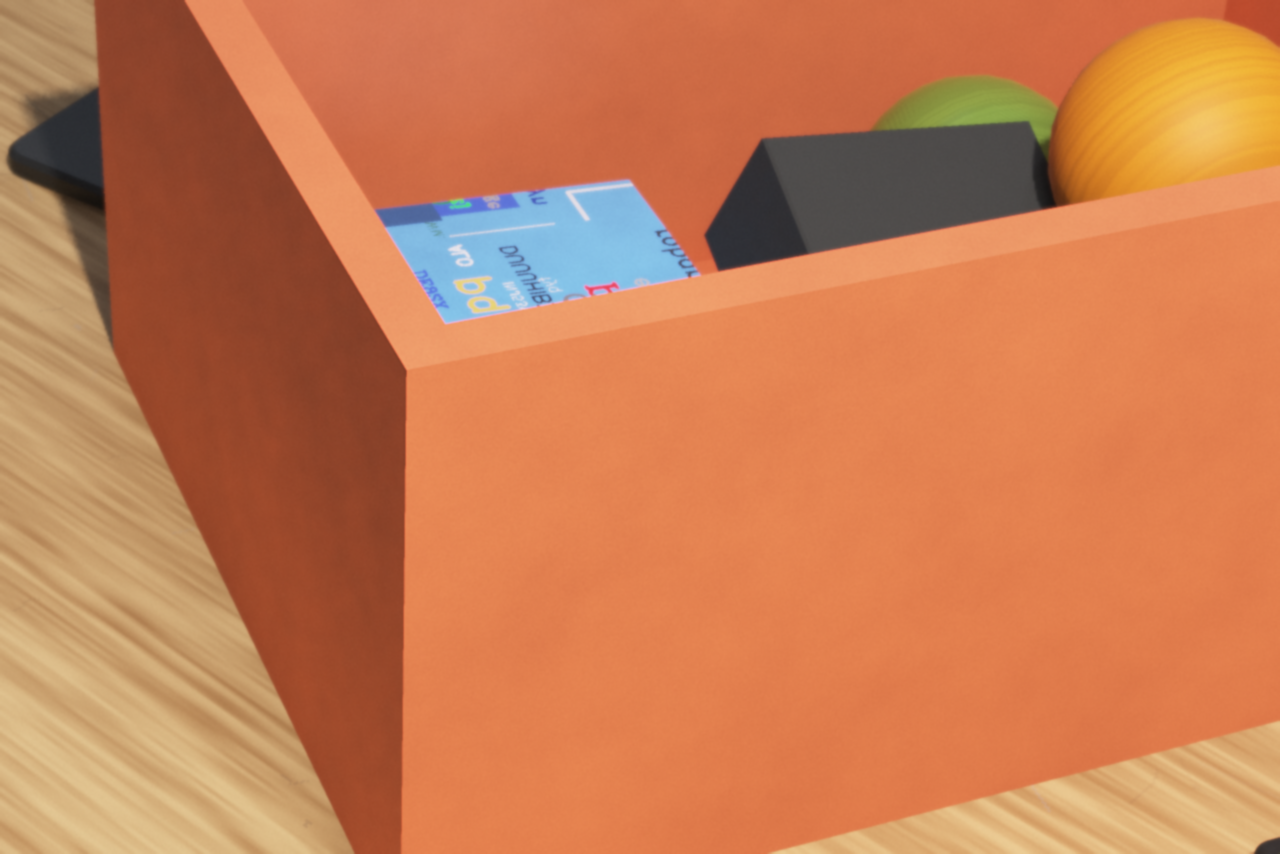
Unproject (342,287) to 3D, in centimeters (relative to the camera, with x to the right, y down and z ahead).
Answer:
(-6.5, -3.0, 69.2)

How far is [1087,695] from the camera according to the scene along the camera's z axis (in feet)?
2.640

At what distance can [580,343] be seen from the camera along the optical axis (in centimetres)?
67.2

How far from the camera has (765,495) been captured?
28.32 inches

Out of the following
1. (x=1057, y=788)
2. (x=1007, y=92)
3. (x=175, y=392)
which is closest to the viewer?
(x=1057, y=788)

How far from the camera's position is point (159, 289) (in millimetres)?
870

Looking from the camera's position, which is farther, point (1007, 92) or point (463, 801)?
point (1007, 92)

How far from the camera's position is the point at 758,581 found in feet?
2.409

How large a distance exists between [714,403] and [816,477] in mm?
39

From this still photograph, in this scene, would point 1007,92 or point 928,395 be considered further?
point 1007,92

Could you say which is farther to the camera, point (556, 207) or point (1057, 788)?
point (556, 207)

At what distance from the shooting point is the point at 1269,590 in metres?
0.809

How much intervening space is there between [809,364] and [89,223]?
1.224 ft

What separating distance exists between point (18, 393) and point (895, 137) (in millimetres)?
269

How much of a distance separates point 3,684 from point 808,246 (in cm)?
23.9

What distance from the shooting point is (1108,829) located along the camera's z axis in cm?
80.5

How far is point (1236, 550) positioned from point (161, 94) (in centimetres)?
29.9

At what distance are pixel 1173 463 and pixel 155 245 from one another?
0.933 ft

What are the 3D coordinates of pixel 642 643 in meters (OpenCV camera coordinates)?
(0.001, 0.050, 0.731)

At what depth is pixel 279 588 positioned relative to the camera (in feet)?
2.639

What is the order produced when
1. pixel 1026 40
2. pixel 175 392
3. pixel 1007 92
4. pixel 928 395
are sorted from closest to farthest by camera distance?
pixel 928 395 → pixel 175 392 → pixel 1007 92 → pixel 1026 40

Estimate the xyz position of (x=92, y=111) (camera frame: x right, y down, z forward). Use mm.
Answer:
(-180, -104, 1043)

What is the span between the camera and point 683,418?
696 millimetres
